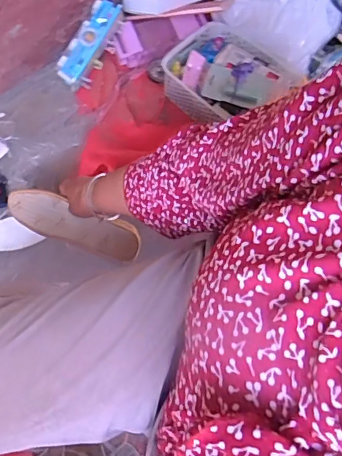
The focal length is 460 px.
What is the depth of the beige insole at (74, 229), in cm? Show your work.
Edges: (7, 200), (140, 248)
Actual size ≈ 22.5 cm
Size in pixels = √((140 - 7)² + (248 - 200)²) = 141 px
Distance from the camera = focal length × actual size / size in pixels = 460 × 22.5 / 141 = 73.4 cm
